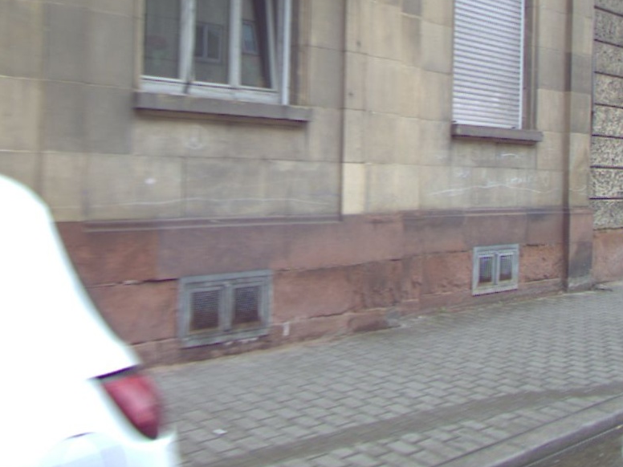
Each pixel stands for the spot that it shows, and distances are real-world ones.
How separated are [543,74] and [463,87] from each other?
1.38 metres

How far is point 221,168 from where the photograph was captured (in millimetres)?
5781

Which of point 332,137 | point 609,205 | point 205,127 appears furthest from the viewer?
point 609,205

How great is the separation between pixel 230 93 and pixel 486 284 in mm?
3893

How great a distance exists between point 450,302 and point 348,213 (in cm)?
203

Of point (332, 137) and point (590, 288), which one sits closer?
point (332, 137)

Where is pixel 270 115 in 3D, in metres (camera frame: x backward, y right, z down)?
(-6.05, -0.32, -0.87)

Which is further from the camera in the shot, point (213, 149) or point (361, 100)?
point (361, 100)

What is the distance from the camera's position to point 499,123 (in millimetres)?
8901

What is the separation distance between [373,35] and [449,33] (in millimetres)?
1449

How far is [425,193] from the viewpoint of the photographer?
7.91m

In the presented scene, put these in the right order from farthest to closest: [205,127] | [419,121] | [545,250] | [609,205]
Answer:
[609,205], [545,250], [419,121], [205,127]

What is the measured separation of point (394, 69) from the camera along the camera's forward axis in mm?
7100

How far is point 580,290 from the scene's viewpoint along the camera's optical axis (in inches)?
390

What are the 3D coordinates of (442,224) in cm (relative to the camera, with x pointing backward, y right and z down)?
(-810, 128, -10)

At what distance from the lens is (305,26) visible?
6.34 meters

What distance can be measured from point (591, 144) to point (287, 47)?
5078 mm

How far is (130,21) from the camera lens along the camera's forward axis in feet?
16.9

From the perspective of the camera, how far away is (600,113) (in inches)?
408

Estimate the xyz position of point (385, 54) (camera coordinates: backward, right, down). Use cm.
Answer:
(-702, 64, -151)

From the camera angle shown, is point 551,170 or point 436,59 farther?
point 551,170

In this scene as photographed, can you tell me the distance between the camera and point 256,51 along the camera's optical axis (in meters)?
6.52

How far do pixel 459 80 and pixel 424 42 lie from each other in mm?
939
